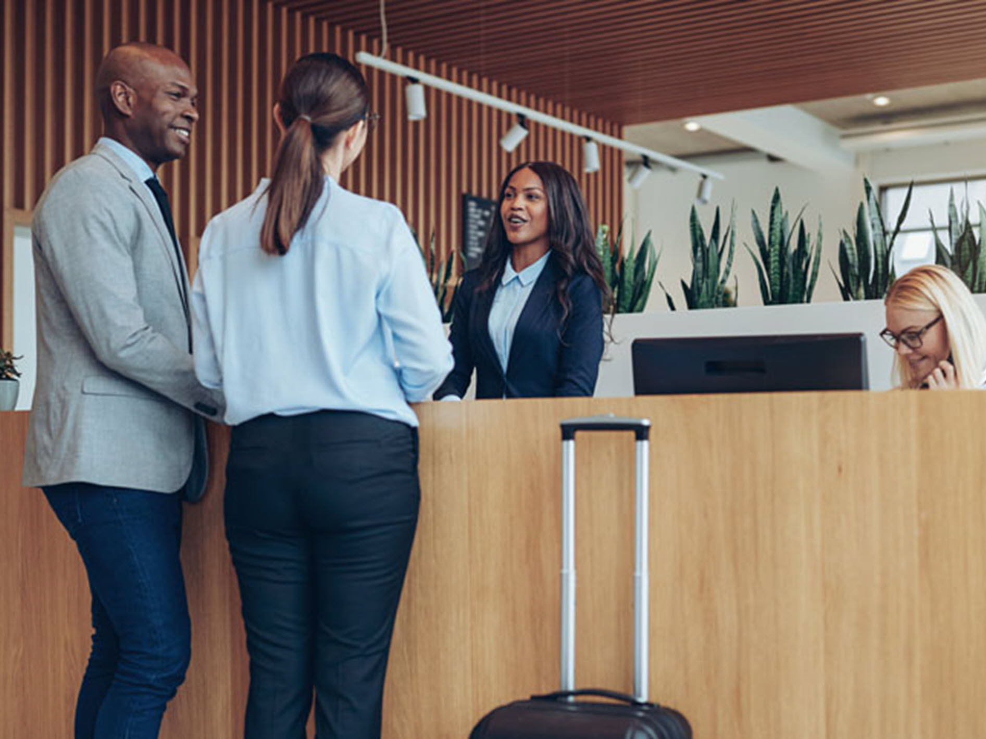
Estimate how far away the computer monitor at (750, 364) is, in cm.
211.1
